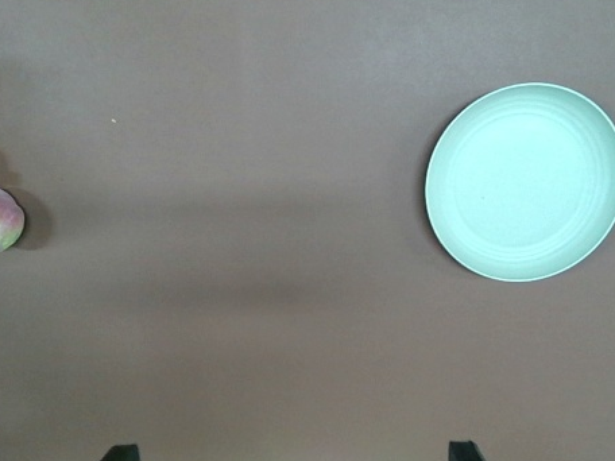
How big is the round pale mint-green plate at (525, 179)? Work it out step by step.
Real size ~ 22.3 cm
Edge pixels: (453, 255), (599, 110)
Size in pixels = sqrt((599 - 453)**2 + (255 - 110)**2) = 206 px
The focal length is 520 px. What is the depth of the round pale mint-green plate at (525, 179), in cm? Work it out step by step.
Depth = focal length * real size / size in pixels = 520 * 22.3 / 206 = 56.3 cm
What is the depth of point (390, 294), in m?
0.655
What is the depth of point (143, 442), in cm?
74.1
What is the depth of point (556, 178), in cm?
59.8
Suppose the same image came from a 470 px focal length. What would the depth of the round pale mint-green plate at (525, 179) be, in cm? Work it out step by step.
Depth = focal length * real size / size in pixels = 470 * 22.3 / 206 = 50.9 cm
